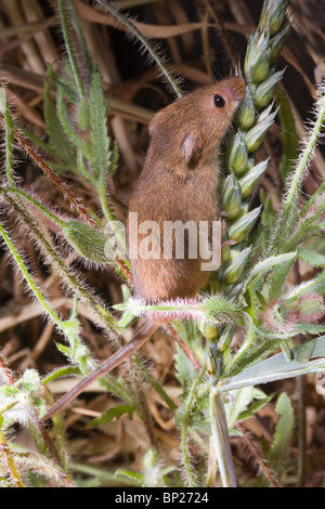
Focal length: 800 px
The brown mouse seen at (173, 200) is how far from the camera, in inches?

approx. 8.1 inches

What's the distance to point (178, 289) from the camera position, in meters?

approx. 0.195 meters

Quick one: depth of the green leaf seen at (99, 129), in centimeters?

approx. 20.7 centimeters

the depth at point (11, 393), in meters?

approx. 0.186 meters

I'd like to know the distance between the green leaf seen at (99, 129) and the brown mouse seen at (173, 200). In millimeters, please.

approx. 27 millimeters

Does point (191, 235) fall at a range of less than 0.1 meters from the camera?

no

